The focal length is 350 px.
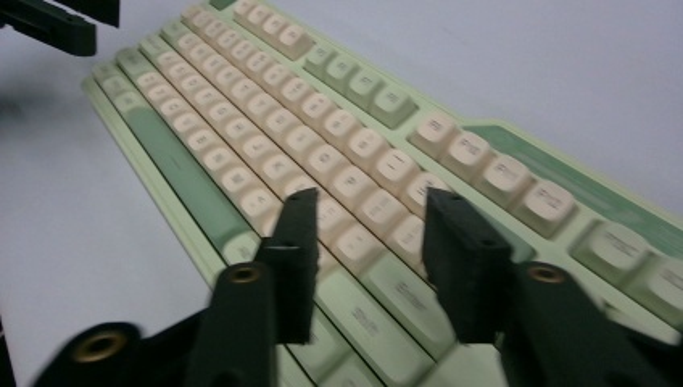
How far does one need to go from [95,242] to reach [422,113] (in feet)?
0.642

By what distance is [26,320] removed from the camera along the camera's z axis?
179mm

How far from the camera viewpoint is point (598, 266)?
0.126 metres

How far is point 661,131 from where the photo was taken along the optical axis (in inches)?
7.45

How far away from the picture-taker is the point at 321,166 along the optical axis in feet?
0.551

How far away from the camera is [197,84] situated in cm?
21.7

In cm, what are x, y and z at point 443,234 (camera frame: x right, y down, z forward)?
(2.5, 1.0, 8.5)

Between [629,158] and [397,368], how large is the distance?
0.545ft

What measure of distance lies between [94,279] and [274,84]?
0.144m

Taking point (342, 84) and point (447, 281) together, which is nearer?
point (447, 281)

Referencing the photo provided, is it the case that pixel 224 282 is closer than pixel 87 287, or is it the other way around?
pixel 224 282

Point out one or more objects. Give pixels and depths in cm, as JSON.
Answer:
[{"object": "keyboard", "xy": [266, 104], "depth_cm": 19.6}]

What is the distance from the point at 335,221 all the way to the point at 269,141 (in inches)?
2.52

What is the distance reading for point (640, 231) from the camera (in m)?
0.132

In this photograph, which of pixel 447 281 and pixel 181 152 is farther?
pixel 181 152

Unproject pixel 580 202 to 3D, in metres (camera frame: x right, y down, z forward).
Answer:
(0.098, 0.004, 0.142)

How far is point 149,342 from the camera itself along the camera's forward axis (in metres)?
0.061

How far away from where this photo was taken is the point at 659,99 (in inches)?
7.92
